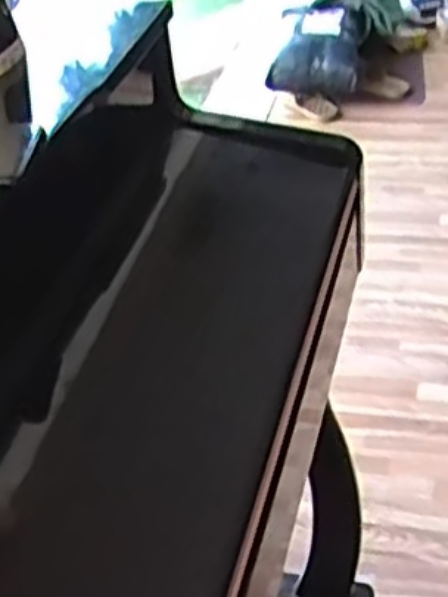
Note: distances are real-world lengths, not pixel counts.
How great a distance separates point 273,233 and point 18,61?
0.30 metres

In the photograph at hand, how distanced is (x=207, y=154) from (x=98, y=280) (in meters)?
0.16

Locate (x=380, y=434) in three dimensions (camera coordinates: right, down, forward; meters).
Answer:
(0.277, 0.239, 1.597)

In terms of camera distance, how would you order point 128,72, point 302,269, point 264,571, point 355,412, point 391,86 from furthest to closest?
point 391,86 > point 355,412 > point 264,571 > point 302,269 > point 128,72

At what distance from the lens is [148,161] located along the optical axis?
2.976ft

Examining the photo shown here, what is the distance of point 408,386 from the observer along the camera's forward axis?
167.8 centimetres

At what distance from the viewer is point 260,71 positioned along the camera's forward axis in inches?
104.58

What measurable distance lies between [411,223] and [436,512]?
2.542 feet

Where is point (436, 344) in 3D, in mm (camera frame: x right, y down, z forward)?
(413, 88, 1755)

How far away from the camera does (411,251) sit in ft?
6.49

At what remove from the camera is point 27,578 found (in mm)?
1350

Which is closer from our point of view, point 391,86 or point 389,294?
point 389,294

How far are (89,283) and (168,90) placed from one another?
0.20 m

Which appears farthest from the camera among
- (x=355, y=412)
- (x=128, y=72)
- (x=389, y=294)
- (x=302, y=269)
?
(x=389, y=294)

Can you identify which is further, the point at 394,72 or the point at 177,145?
the point at 394,72

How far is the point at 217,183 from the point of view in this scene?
3.030ft

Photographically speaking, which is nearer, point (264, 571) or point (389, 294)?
point (264, 571)

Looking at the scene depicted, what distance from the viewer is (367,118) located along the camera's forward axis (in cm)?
241.1

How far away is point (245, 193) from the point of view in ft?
3.01

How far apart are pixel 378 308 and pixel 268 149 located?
1.04 m

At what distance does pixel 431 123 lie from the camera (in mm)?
2334

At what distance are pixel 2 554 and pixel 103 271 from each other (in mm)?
614

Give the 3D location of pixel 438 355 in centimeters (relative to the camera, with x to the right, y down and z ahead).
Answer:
(41.1, 11.0, 173.3)
